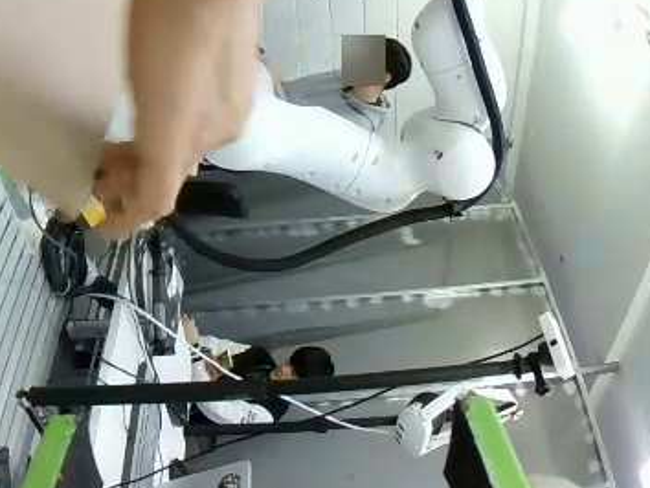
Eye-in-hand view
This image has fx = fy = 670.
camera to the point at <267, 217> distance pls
roughly 342.6 centimeters

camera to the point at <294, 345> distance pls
roughly 354.0 centimeters

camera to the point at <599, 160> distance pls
roughly 312.9 centimeters

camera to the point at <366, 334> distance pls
roughly 349.6 centimeters

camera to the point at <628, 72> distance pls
roughly 274.7 centimeters

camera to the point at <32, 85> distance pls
roughly 31.9 centimeters

